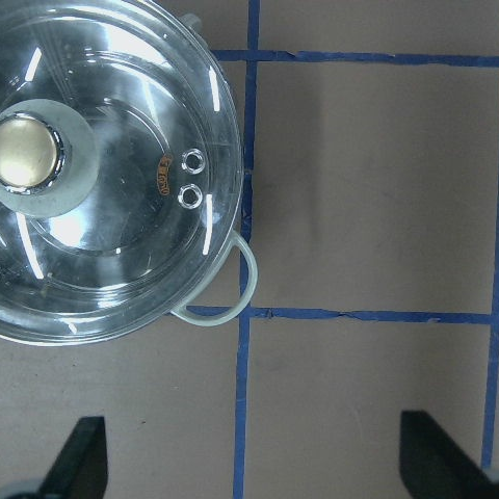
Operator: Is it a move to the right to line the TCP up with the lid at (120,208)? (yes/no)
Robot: No
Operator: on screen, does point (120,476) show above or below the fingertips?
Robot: Below
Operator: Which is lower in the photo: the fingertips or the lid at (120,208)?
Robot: The fingertips
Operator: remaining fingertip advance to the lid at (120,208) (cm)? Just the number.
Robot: 26.4
